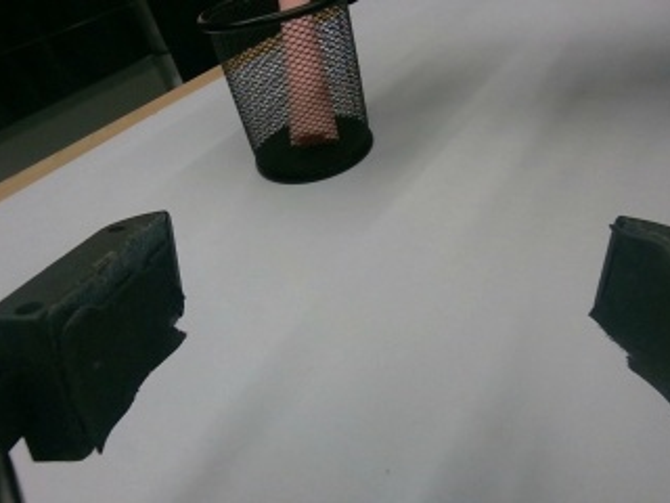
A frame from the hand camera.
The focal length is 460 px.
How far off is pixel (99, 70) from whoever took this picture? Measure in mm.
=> 1682 millimeters.
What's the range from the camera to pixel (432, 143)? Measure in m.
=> 0.298 meters.
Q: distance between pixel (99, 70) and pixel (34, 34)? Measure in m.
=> 0.209 meters.
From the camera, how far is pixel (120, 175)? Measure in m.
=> 0.363 meters.
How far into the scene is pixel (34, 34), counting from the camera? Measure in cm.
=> 152.5 centimeters.
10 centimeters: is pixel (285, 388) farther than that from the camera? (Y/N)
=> Y.
